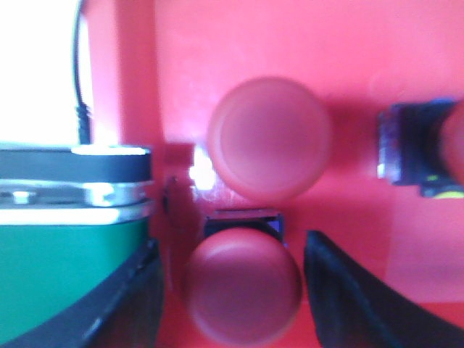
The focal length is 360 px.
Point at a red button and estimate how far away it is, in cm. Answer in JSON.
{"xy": [242, 293], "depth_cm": 10.9}
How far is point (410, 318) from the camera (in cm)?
6.8
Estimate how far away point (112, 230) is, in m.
0.12
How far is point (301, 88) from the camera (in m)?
0.11
